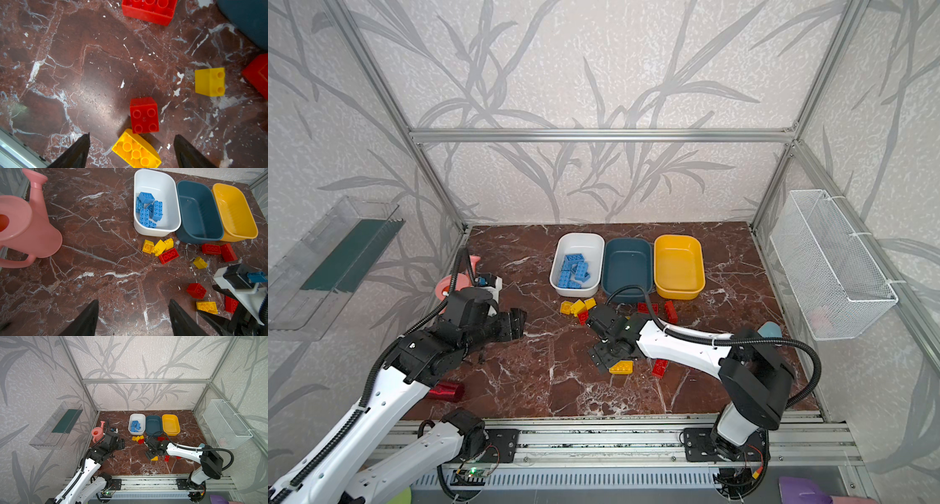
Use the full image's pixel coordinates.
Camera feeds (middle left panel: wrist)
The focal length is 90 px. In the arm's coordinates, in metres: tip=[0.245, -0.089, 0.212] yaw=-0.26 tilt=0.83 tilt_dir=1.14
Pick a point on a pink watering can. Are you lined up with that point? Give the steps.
Pink watering can: at (29, 226)
Spot straight below the gripper: (121, 293)
Gap right in the image ≈ -0.193 m
Gap up in the image ≈ 0.123 m
Image right, in the arm's axes = (cos(yaw), sin(yaw)) = (cos(-0.26), sin(-0.26)) = (0.966, -0.257)
Image up, in the arm's axes = (-sin(yaw), cos(yaw)) = (0.257, 0.966)
Move = gap right · image right + gap up · image up = -0.193 · (0.966, -0.257) + 0.123 · (0.257, 0.966) = (-0.155, 0.168) m
Goal = tip + move = (0.245, -0.089) + (-0.155, 0.168) = (0.090, 0.079) m
Length of the move = √((-0.155)² + 0.168²) = 0.229 m
Lined up (within 0.02 m)? 0.229 ≥ 0.02, so no
